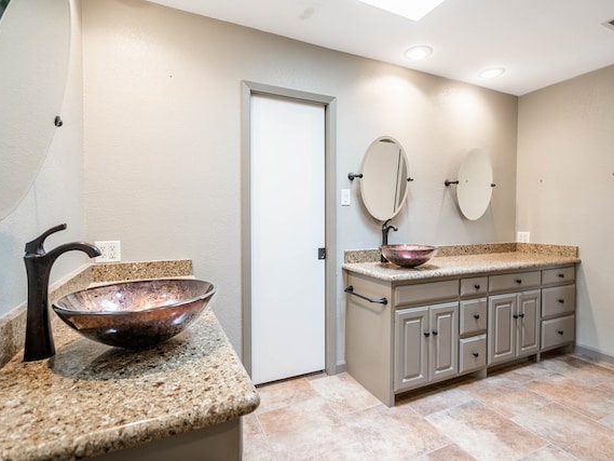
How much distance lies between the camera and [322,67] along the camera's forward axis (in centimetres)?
230

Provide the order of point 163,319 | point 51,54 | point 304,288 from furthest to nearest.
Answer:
point 304,288
point 51,54
point 163,319

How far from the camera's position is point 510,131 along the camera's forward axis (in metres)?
3.14

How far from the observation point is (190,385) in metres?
0.69

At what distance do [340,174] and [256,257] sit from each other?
866 millimetres

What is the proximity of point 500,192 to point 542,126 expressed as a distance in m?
0.71

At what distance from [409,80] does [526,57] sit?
87 centimetres

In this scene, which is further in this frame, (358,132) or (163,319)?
(358,132)

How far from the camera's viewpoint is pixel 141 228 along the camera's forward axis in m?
1.86

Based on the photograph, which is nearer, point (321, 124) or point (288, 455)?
point (288, 455)

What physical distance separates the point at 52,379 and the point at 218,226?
53.2 inches

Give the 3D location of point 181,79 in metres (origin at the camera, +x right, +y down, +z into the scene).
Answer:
(-0.75, -0.91, 1.93)

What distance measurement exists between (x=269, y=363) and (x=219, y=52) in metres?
2.09

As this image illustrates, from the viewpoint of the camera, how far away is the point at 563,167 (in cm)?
281

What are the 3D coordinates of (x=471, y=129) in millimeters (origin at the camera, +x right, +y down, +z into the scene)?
(1525, -943, 2920)

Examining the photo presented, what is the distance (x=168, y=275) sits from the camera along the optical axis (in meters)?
1.89

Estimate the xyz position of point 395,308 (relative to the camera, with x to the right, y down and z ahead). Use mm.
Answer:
(538, 471, 1918)

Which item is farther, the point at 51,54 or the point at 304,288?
the point at 304,288

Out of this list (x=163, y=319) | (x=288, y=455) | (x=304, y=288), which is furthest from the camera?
(x=304, y=288)

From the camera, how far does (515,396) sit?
2.05 meters

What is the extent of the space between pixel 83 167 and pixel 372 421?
214 centimetres

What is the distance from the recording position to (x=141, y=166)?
1.85 m

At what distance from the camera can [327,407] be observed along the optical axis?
1950mm
